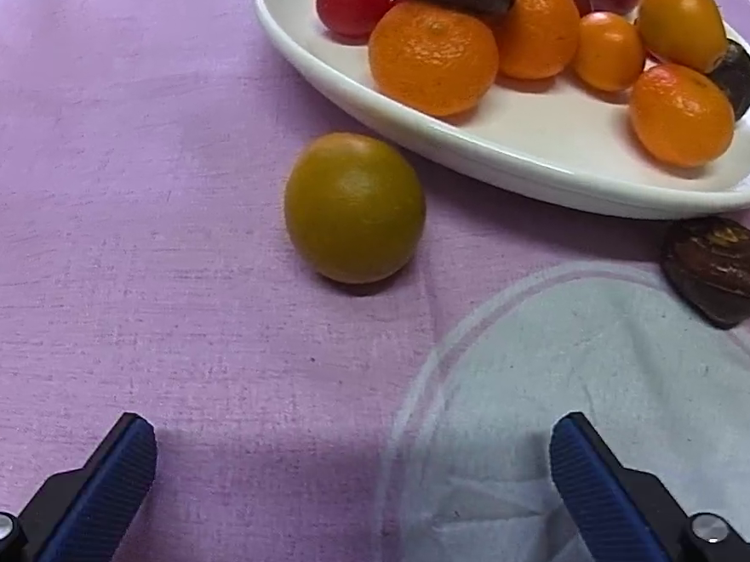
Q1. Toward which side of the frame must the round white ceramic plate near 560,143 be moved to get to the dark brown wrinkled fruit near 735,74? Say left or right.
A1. Right

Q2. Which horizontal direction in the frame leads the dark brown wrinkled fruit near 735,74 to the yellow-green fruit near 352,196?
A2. Left

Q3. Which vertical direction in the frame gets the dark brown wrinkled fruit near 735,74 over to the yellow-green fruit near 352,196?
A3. Down

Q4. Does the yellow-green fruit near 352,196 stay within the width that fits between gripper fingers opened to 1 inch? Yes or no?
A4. No

